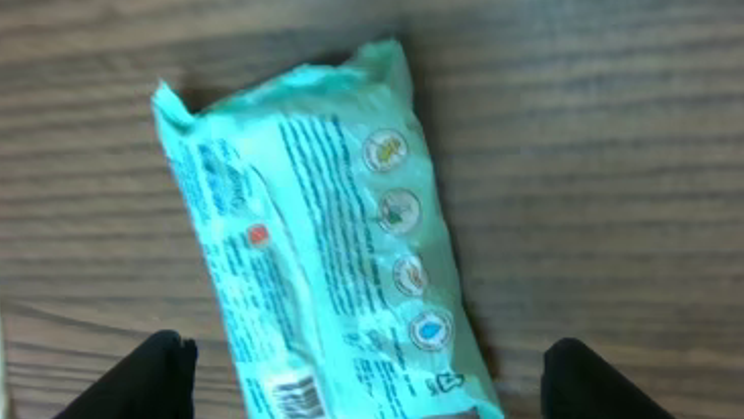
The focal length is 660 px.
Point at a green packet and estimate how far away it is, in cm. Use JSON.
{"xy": [301, 159], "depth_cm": 18.0}
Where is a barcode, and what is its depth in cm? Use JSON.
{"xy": [297, 397], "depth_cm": 19.7}
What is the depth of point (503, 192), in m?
0.204
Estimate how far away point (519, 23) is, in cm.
19.6
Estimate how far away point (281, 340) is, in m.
0.191
